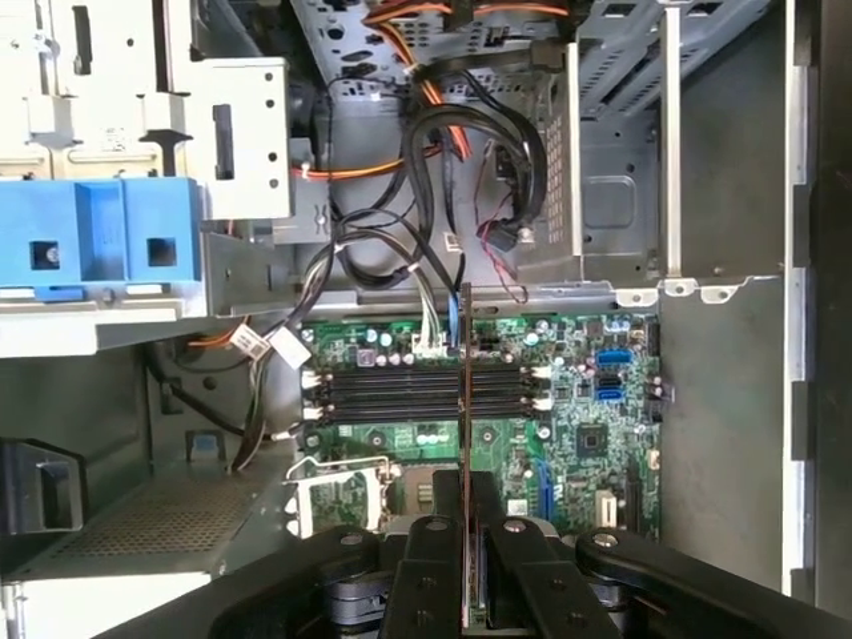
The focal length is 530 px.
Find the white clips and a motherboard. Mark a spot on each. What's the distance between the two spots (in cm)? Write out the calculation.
White clips: at (538, 400), depth ≈ 34.0 cm
Motherboard: at (586, 426), depth ≈ 35.9 cm
Difference in the image plane ≈ 4.3 cm
Depth difference = 35.9 - 34.0 = 1.9 cm
Total distance = sqrt(difference in the image plane^2 + depth difference^2) = sqrt(4.3^2 + 1.9^2) = 4.7 cm
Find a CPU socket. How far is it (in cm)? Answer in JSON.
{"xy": [341, 499], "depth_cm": 36.0}
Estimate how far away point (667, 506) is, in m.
0.360
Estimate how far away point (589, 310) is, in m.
0.361
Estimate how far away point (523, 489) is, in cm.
36.2
